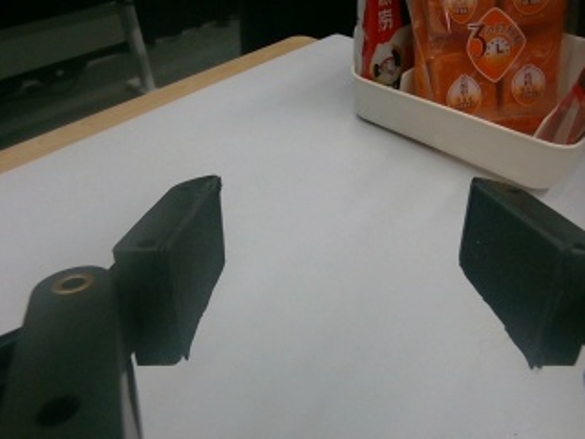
Estimate how far point <443, 350> lies from point <229, 55> in the physical scene. (in centimetres) Format: JSON
=> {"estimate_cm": 224.8}
How far apart, point to point, are point <159, 271> and point <180, 174> in centimetres? Format: JSON
=> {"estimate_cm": 30.2}
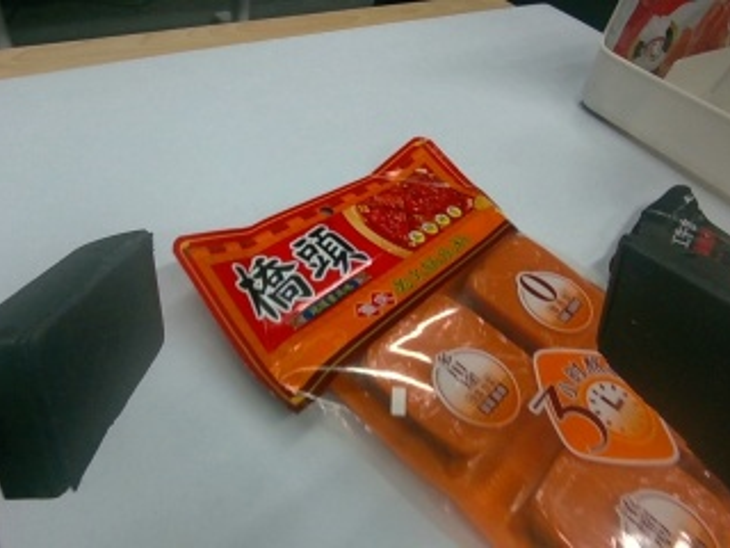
Estimate how far point <710, 508> lies from point <206, 341> in the physical scene. (in centimetres) Format: JSON
=> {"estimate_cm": 19.8}
How far apart, point to point, are point <726, 21> and point <576, 60> in centimetres? Format: JSON
=> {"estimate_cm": 13.2}
